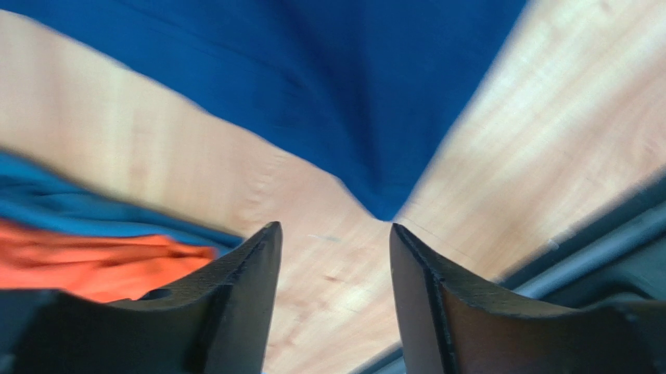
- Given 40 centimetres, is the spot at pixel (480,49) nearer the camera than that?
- yes
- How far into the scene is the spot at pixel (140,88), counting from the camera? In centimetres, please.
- 19.8 centimetres
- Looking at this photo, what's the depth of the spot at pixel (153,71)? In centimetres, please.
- 18.9 centimetres
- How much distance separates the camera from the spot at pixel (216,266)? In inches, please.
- 3.7 inches
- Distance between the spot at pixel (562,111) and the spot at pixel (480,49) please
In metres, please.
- 0.049 metres
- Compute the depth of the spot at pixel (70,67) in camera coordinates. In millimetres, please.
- 199 millimetres
